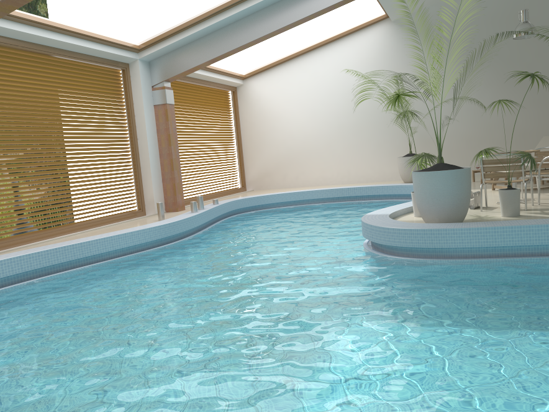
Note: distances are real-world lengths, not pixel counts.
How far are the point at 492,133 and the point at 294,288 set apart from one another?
34.4ft

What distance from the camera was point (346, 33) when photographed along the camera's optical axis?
14.5 m

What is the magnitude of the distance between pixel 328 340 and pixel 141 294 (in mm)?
2455

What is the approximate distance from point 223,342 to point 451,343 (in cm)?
149

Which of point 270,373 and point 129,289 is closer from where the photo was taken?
point 270,373

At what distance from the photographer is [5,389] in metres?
3.30

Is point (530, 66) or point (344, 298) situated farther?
point (530, 66)

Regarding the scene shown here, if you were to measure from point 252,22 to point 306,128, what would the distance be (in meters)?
5.33

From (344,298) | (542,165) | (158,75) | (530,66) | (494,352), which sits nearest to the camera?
(494,352)

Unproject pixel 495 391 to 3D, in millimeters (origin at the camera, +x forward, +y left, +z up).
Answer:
(2663, -1077, -906)

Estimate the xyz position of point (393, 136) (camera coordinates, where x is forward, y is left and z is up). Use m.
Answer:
(14.58, -3.16, 1.85)

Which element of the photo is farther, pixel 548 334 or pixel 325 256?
pixel 325 256

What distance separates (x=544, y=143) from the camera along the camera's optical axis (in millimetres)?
11487

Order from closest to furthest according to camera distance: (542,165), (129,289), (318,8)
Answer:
(129,289)
(542,165)
(318,8)

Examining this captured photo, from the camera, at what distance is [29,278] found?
673cm

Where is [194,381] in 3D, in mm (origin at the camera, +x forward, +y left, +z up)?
(3156, 459, -1000)

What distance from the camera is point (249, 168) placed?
16.0 meters

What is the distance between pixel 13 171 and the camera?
27.4 ft

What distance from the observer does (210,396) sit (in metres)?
2.93

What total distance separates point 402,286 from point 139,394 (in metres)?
2.58

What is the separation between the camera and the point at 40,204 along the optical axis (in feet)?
28.9

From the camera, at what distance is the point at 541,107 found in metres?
13.3

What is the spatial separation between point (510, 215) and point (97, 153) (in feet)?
23.7
